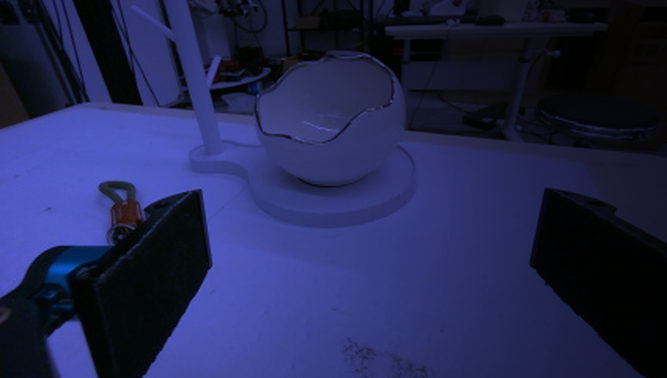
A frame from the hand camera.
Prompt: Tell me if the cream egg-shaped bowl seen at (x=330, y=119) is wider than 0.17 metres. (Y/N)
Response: N

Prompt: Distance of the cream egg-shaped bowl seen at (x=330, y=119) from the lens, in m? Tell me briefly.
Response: Close to 0.358 metres.

